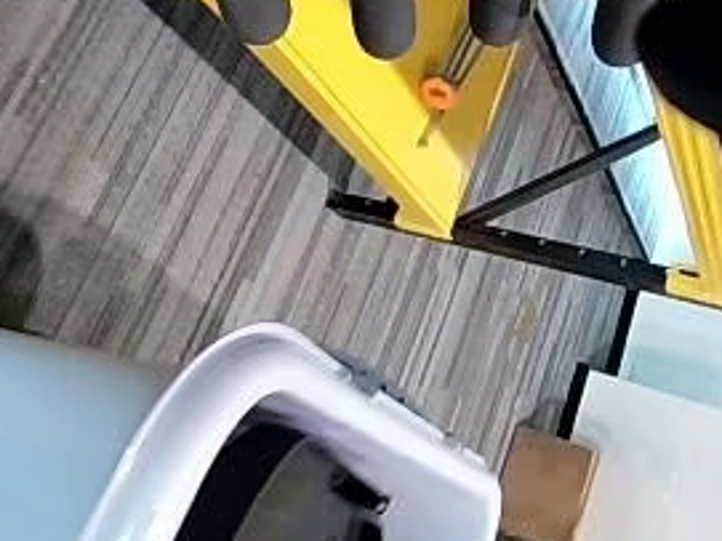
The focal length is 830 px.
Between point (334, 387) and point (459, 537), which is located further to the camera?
point (459, 537)

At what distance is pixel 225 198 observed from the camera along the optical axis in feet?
3.464

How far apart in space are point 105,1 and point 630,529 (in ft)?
4.858

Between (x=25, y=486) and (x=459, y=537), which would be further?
(x=459, y=537)

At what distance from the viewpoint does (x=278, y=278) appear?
1.184 metres

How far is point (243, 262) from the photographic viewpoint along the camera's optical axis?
1115mm

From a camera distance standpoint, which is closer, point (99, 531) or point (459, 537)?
point (99, 531)

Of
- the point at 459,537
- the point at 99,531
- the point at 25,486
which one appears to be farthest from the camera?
the point at 459,537

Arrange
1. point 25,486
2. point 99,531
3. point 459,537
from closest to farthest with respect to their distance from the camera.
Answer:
point 99,531
point 25,486
point 459,537

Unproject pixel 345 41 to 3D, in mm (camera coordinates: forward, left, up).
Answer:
(670, 12, 186)

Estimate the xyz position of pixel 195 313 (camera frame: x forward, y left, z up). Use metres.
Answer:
(1.069, 0.204, -0.052)

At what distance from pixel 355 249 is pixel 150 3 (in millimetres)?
539

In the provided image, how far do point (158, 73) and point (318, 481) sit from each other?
1.900 ft

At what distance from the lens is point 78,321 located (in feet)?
3.043

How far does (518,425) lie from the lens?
1818 millimetres

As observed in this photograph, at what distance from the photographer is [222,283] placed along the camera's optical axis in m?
1.091

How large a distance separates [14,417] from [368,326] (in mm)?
1032

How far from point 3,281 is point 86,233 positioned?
0.097 meters

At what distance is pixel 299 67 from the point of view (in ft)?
2.090

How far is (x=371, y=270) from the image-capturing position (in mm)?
1374

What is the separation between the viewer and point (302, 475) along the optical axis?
1.579 feet

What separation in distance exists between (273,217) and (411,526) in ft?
2.036

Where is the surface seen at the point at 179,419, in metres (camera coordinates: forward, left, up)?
(0.312, 0.065, -0.054)
